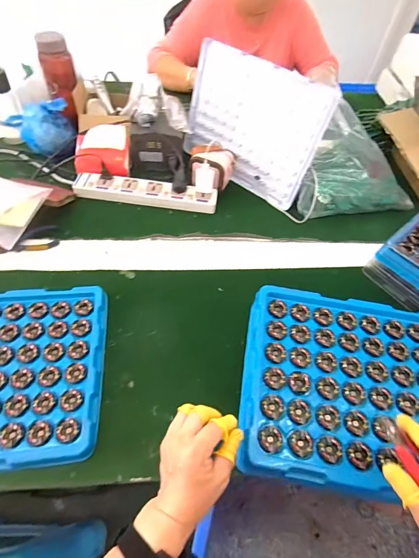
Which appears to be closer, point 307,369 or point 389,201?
point 307,369

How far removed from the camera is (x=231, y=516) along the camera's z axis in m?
0.589

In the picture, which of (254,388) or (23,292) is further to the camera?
(23,292)

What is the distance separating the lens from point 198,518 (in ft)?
1.078

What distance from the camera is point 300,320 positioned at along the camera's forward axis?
51.9cm

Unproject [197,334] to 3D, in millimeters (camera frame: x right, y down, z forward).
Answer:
(-21, 98, 566)

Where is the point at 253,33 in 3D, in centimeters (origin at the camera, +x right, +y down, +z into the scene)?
(14.4, -81.0, 105.3)

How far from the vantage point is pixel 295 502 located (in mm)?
609

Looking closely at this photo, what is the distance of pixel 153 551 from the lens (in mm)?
298

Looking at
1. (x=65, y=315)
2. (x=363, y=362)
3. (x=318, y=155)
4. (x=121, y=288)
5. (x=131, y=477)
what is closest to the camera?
(x=131, y=477)

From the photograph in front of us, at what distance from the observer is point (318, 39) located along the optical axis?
1.103 meters

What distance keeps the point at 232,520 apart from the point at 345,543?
0.211m

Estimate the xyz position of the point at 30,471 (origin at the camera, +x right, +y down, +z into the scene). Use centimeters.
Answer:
(-23.8, 25.7, 42.6)

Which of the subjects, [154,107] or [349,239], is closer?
[349,239]

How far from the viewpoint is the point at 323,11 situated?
5.842 ft

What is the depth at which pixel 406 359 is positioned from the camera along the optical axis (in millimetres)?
489

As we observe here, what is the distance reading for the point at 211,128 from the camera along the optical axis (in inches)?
31.37

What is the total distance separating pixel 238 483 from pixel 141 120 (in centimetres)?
79.7

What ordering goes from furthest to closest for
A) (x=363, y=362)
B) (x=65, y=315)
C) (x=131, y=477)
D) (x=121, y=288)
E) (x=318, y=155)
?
(x=318, y=155) > (x=121, y=288) > (x=65, y=315) > (x=363, y=362) > (x=131, y=477)

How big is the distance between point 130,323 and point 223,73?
0.591 meters

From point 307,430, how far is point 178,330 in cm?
25.9

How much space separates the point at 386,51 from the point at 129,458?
222.8 cm

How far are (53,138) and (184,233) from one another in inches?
16.39
